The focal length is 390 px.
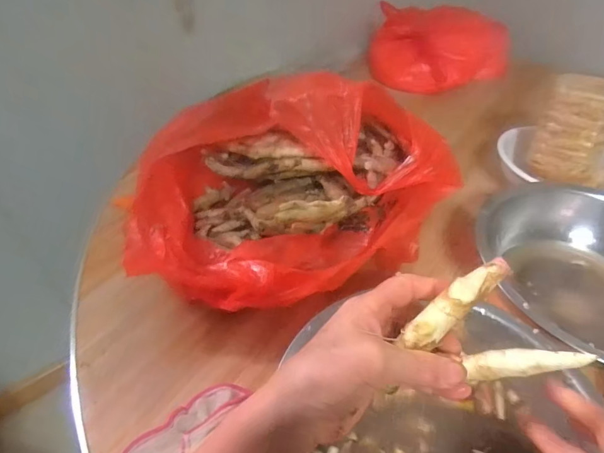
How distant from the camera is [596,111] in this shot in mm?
524

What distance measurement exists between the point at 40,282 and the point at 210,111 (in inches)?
29.21

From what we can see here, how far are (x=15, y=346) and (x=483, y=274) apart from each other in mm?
1121

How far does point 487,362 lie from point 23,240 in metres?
1.00

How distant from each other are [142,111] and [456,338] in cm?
75.4

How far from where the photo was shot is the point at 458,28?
0.84 metres

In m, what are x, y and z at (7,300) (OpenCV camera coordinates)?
(-0.693, 0.173, 0.911)

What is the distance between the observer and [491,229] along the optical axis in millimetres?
495

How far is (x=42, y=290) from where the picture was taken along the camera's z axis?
3.303 feet

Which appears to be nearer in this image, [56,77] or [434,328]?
[434,328]

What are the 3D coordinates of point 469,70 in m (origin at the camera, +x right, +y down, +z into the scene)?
(0.385, -0.359, 0.890)

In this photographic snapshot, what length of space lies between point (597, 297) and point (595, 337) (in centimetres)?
5.6

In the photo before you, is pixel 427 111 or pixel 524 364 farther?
pixel 427 111

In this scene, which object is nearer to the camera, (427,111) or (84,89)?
(84,89)

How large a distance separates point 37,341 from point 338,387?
1092 mm

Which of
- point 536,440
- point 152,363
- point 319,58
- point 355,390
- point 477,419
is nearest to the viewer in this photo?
point 355,390

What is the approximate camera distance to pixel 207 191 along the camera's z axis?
575 millimetres

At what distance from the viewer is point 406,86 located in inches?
35.90

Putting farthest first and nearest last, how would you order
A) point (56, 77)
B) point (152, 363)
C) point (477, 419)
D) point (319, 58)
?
1. point (319, 58)
2. point (56, 77)
3. point (152, 363)
4. point (477, 419)

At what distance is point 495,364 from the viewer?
0.24 metres

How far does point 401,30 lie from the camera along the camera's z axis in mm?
873

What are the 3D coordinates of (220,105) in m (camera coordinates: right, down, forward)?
(-0.127, -0.189, 0.606)

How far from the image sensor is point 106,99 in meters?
0.73
